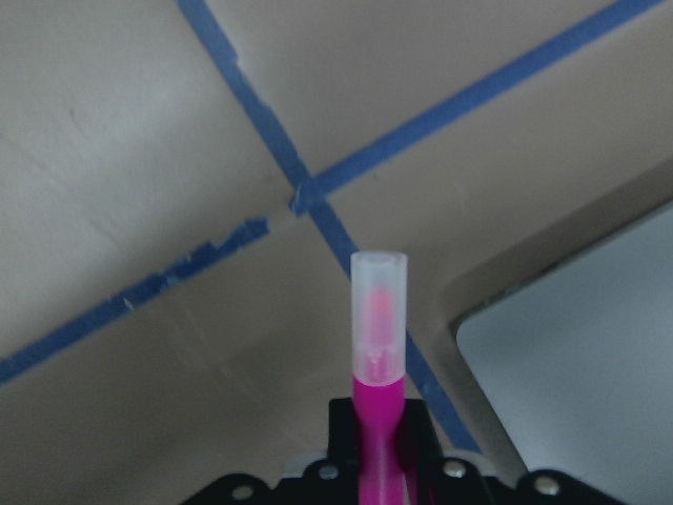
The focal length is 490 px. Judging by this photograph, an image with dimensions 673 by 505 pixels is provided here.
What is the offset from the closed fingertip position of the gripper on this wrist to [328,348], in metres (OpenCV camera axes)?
(-0.017, -0.016, 0.054)

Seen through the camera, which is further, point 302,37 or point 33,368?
point 33,368

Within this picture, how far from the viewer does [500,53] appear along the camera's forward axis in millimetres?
194

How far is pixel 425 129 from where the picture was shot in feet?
0.650

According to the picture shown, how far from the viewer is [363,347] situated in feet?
0.471

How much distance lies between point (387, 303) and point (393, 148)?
0.082 meters

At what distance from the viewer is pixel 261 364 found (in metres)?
0.214

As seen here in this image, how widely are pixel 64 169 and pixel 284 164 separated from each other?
8.9 cm

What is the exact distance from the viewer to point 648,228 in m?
0.204

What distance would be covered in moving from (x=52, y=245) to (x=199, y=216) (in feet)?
0.206

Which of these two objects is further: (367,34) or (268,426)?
(268,426)

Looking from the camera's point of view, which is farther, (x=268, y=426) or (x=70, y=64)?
(x=268, y=426)

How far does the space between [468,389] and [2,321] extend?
0.673ft

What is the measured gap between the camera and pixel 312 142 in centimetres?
19.8

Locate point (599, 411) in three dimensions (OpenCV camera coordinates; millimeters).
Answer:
(115, 71, 215)

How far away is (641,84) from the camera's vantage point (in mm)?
198

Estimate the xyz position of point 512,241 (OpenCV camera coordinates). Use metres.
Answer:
(0.073, -0.004, 0.206)

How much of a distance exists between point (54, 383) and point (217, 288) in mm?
84

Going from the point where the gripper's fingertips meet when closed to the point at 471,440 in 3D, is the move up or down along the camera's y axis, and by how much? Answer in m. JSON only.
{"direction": "down", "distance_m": 0.028}

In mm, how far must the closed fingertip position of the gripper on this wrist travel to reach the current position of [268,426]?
76

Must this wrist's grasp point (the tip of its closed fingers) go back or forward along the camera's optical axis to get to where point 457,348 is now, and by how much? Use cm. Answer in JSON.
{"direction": "forward", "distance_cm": 5.4}

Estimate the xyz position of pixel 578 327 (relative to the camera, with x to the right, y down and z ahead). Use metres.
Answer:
(0.102, 0.033, 0.209)

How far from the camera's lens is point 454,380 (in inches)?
8.56

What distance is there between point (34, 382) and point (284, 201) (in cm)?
13.6

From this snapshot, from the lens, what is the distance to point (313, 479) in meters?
0.111
